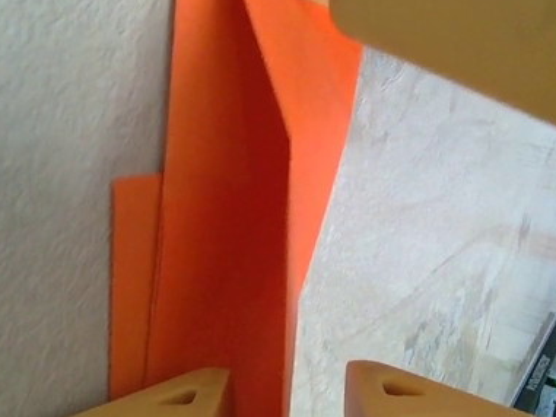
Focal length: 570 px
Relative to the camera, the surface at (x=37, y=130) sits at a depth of 7 centimeters.
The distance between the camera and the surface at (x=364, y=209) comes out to 14 centimeters.
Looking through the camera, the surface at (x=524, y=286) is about 32 centimeters away.
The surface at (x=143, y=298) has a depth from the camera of 9 centimeters.
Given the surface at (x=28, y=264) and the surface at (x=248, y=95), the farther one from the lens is the surface at (x=248, y=95).
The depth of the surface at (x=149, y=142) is 8 centimeters.
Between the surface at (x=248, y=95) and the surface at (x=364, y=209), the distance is 6 centimeters.
